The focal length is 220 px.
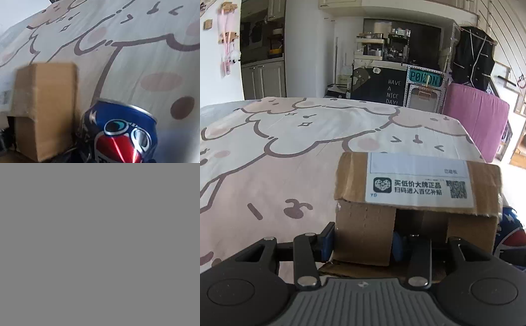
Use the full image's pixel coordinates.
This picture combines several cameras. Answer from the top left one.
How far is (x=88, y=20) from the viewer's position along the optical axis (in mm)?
493

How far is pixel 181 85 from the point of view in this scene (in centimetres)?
20.4

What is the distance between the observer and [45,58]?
1.556 feet

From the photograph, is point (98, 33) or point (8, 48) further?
point (8, 48)

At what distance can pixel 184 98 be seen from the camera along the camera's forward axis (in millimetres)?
191

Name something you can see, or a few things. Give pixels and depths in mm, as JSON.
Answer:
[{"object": "dented blue can", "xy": [124, 151], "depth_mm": 120}]

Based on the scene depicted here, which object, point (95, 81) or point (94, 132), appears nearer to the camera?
point (94, 132)

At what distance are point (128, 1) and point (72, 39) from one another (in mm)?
141

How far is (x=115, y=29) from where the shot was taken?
38.2cm

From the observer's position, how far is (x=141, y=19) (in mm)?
360

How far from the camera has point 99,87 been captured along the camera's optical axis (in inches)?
11.15

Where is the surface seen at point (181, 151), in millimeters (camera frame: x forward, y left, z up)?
(155, -62, -52)

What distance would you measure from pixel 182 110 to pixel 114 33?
22.3cm

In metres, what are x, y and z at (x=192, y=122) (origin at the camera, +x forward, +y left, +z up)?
(0.166, -0.075, -0.032)

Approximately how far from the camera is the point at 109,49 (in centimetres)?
34.1

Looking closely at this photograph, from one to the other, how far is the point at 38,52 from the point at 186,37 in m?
0.379

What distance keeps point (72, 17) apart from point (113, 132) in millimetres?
505

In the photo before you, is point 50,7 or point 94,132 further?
point 50,7
